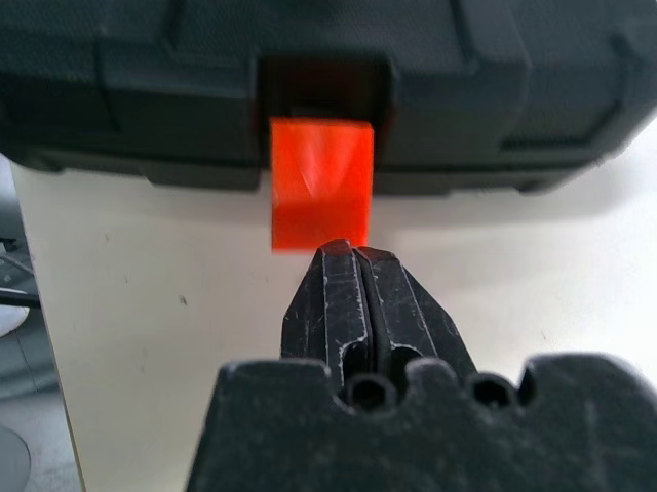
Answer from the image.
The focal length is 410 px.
Along the viewing direction, how far away is the latch seen at (320, 183)?
Answer: 11.1cm or so.
Taking the surface at (368, 277) as the closer one, how much farther is the surface at (593, 150)?
Answer: About 5.9cm further away.
What's the straight distance from the surface at (368, 277) over to the latch seen at (320, 183)?
Answer: Approximately 3.9cm.
Distance from the surface at (77, 327) to the surface at (575, 322)?
Answer: It's about 16.5cm.
what depth is the surface at (320, 167) at
Answer: I'd estimate 10.9cm.
I'd like the distance from the camera to the surface at (77, 327).
Answer: Depth: 13.1cm.
Checking: how far is the surface at (432, 302) from my camera right now?
Answer: Roughly 7.5cm.
